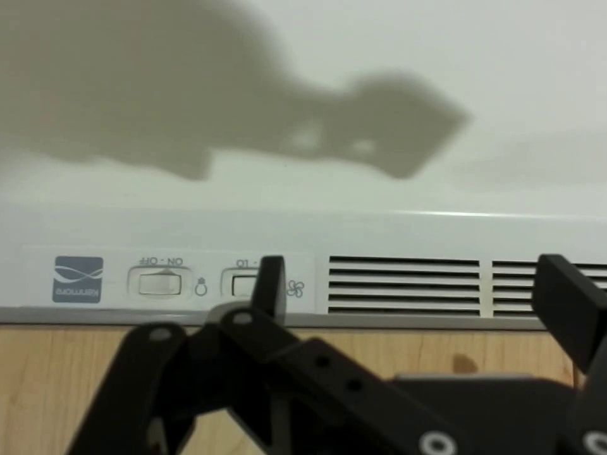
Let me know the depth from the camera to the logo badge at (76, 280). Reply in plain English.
Maybe 23.6 cm.
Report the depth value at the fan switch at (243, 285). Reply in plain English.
Maybe 23.9 cm.
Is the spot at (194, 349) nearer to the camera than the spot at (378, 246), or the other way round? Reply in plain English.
The nearer one is the spot at (194, 349).
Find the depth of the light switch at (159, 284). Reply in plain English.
The camera is 23.7 cm from the light switch at (159, 284).
